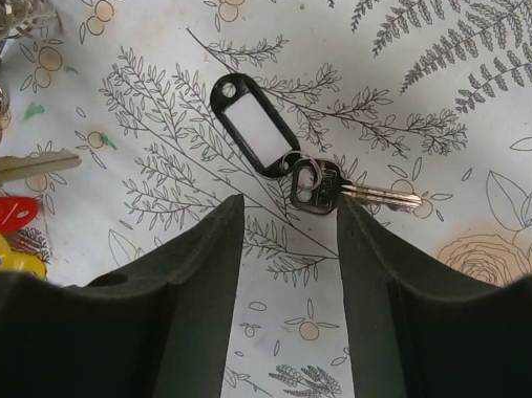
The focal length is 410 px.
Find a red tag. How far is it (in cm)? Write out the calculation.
Position in the image: (6, 214)
Endpoints: (8, 197), (8, 231)
Size in the image = 231 - 197 = 34 px
Physical size: about 1.7 cm
Distance from the camera = focal length * physical size / size in the image = 410 * 1.7 / 34 = 20.5 cm
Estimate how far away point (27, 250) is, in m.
0.210
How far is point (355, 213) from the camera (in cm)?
11.9
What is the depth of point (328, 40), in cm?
16.2
